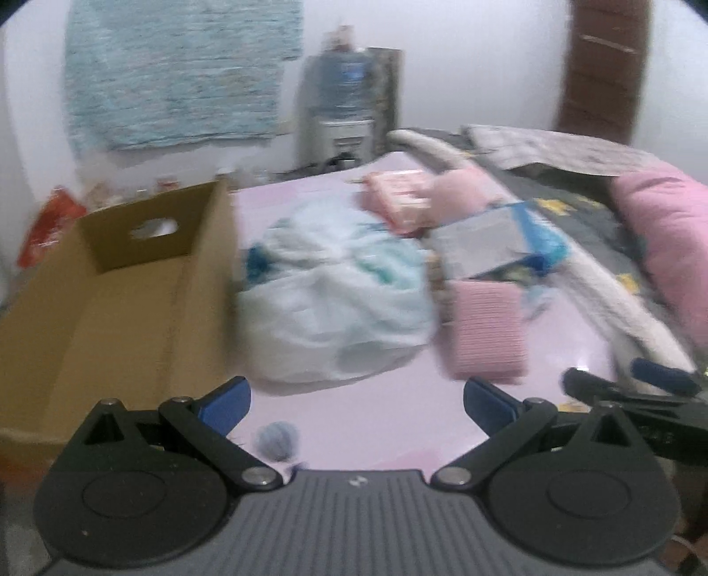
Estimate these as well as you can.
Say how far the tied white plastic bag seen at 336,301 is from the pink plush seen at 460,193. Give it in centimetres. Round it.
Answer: Around 25cm
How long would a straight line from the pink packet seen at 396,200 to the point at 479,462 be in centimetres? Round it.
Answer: Around 49cm
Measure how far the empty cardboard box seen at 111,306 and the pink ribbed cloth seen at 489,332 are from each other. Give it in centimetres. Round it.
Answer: Around 52cm
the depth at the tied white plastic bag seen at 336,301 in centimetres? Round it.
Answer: Around 30cm
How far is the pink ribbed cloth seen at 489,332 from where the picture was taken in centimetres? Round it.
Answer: Around 32cm
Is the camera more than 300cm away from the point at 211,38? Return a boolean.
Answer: False
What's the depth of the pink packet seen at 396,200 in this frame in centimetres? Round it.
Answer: Around 51cm
